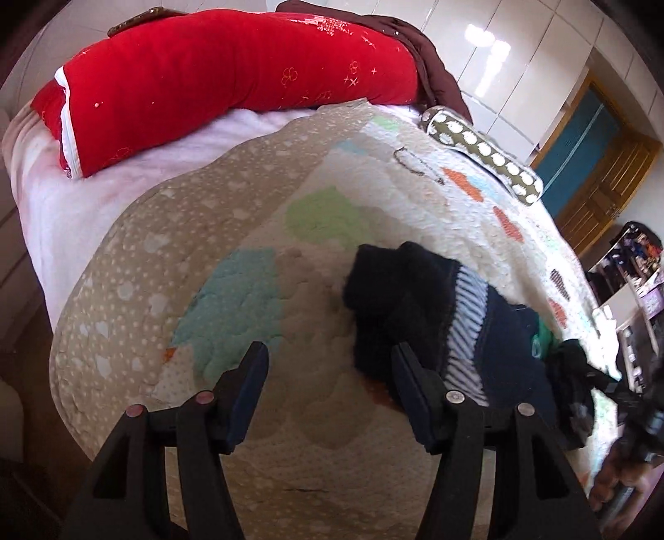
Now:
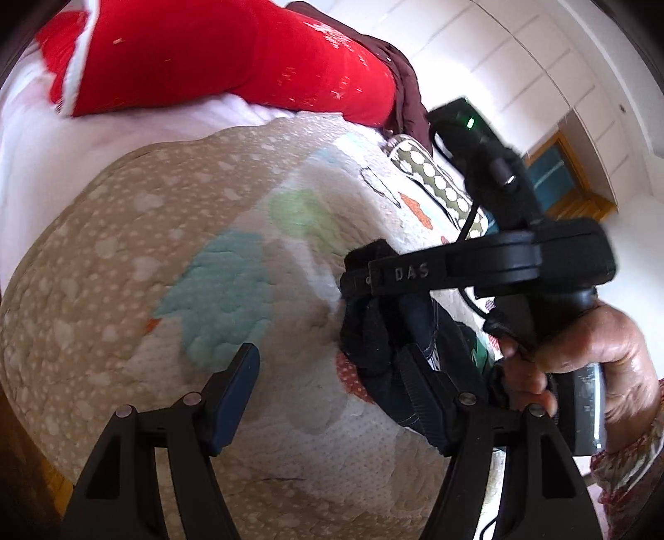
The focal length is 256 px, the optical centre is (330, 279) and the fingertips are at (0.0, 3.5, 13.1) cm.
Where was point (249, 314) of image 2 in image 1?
[259, 333]
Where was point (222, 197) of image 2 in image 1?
[230, 219]
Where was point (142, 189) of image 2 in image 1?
[149, 232]
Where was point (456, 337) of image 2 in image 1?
[510, 323]
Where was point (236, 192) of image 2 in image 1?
[246, 210]
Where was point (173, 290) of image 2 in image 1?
[185, 320]
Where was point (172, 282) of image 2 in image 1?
[182, 313]
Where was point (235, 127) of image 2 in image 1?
[245, 142]
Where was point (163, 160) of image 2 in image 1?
[169, 198]
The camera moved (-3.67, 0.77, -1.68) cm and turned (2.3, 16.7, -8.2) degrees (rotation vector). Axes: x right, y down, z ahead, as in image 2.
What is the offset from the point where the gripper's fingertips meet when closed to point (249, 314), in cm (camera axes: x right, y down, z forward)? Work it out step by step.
In image 1: (259, 333)
Lens distortion: small
Without the rotation = (259, 333) rotated by (-2.3, -16.7, 8.2) degrees = (158, 334)
Shift in x = 158 - 249 = -91 px
Pixels from centre = 158 - 330 = -172 px
Depth = (focal length * move right - pixels from centre * move ahead) / shift = (256 * (-3.67) - (-172) * (-1.68)) / (-91) = (-939.52 - 288.96) / (-91) = -1228.48 / (-91) = 13.5 cm
Right of the camera = (x - centre x) * depth / focal length = (249 - 330) * 13.5 / 256 = -4.3 cm
Down from the camera = (y - centre y) * depth / focal length = (314 - 279) * 13.5 / 256 = 1.8 cm
Offset = (right, down, depth) - fingertips = (-4.3, 1.8, 13.5) - (0.0, 3.5, 13.1) = (-4.3, -1.7, 0.4) cm
Between the fingers? maybe
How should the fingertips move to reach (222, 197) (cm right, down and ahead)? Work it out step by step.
In image 1: (230, 219)
Lens distortion: large, but it has little effect on this depth
Without the rotation = (230, 219) rotated by (-2.3, -16.7, 8.2) degrees = (143, 199)
Shift in x = 143 - 222 = -79 px
Pixels from centre = 143 - 330 = -187 px
Depth = (focal length * move right - pixels from centre * move ahead) / shift = (256 * (-3.67) - (-187) * (-1.68)) / (-79) = (-939.52 - 314.16) / (-79) = -1253.68 / (-79) = 15.9 cm
Right of the camera ≈ -7.4 cm
Down from the camera ≈ -5.6 cm
Offset = (right, down, depth) - fingertips = (-7.4, -5.6, 15.9) - (0.0, 3.5, 13.1) = (-7.4, -9.1, 2.8) cm
Between the fingers? no
